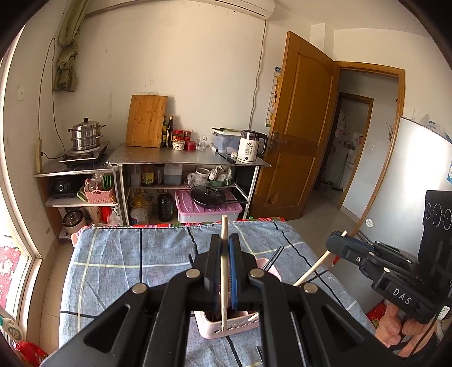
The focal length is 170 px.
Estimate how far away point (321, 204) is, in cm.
256.1
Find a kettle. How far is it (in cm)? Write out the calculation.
Location: (248, 147)
Edges: (250, 162), (255, 131)
Apparent size = sqrt((255 - 250)**2 + (162 - 131)**2) = 31 px
Real size ~ 23.4 cm
Distance = focal length * real size / apparent size = 170 * 23.4 / 31 = 128.3 cm
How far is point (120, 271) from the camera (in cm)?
35.5
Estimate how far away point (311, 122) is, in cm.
140.2
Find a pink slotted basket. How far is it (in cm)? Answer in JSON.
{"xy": [209, 330], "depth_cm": 24.4}
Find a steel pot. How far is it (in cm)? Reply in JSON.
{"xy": [87, 135], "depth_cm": 86.3}
